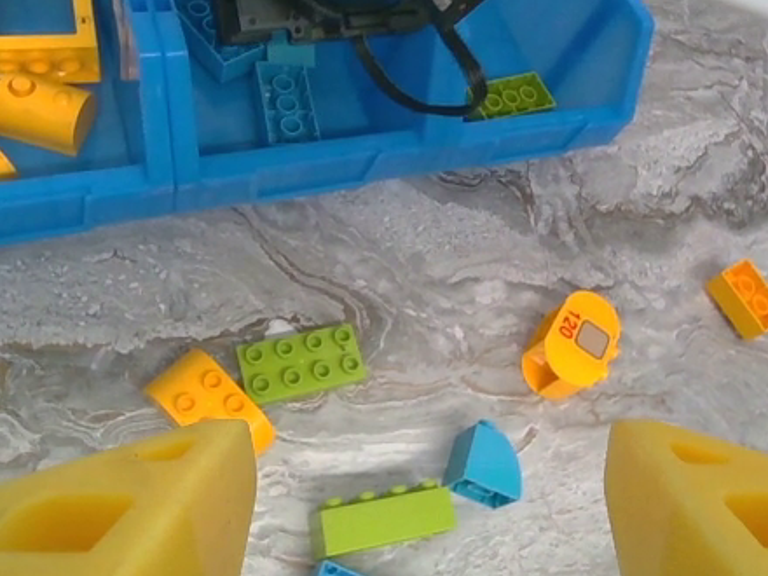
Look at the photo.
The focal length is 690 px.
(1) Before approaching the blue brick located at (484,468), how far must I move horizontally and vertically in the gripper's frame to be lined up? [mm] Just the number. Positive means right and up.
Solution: 28, -195
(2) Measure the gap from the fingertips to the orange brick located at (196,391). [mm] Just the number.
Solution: 264
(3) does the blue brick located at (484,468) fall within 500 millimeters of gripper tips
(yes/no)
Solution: yes
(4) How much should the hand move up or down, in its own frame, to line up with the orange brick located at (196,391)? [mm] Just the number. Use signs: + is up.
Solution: -152
